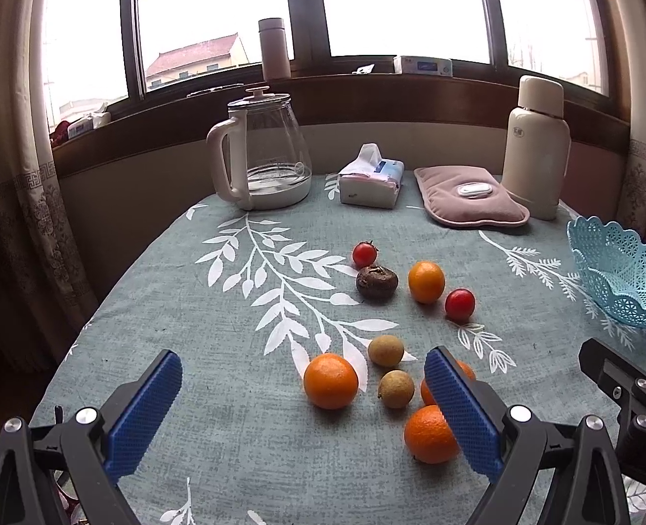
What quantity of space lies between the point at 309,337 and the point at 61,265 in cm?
89.6

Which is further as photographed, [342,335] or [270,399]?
[342,335]

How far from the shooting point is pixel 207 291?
0.317 meters

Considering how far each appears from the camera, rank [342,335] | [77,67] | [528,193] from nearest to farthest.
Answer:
[342,335] < [528,193] < [77,67]

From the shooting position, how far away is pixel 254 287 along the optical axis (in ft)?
1.059

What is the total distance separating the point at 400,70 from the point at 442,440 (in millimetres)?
703

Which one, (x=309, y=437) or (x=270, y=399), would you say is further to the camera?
(x=270, y=399)

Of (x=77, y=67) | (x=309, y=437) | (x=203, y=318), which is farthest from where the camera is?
(x=77, y=67)

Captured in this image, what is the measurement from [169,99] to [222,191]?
52.0cm

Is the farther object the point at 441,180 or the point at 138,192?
the point at 138,192

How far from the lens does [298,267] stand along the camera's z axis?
352 mm

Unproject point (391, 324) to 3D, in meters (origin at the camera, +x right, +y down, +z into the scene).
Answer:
(0.063, 0.056, 0.270)

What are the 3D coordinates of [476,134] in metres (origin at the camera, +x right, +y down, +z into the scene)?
(0.384, -0.313, 0.636)

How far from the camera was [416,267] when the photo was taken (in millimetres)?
289

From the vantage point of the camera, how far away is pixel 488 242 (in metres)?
0.368

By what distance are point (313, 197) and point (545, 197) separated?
1.406 ft

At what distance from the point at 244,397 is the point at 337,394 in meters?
0.072

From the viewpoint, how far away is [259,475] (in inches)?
6.01

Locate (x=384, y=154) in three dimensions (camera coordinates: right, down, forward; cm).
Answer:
(14.7, -25.4, 67.8)

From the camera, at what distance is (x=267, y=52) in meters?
0.567

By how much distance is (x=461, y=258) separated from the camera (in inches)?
13.70

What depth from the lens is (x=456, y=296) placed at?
0.261 meters

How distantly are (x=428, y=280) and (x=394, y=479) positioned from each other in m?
0.180
